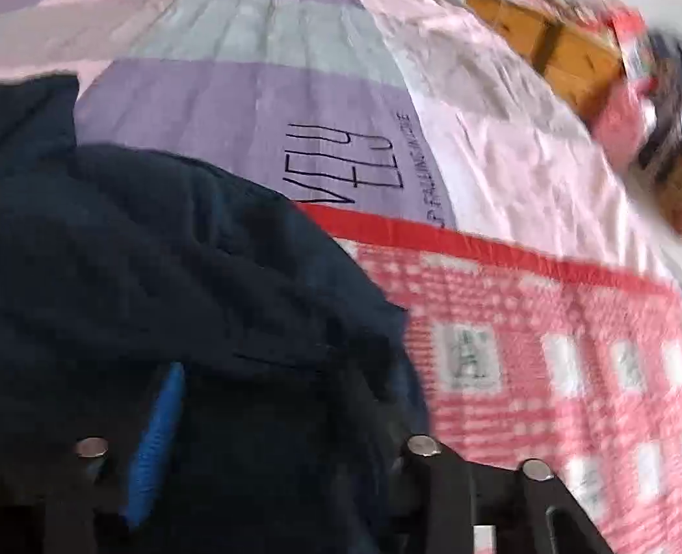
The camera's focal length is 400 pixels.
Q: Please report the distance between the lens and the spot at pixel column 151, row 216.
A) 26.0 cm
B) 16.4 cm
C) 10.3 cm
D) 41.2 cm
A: B
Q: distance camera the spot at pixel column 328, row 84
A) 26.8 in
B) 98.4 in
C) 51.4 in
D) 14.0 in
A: D
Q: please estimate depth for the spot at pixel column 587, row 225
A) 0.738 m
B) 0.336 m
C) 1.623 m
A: B
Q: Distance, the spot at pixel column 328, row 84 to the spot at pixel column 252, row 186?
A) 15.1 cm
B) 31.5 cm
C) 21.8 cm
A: C
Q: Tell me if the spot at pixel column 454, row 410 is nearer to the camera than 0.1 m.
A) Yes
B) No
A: B
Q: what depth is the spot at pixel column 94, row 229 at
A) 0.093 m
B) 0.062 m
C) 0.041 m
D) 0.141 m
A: D
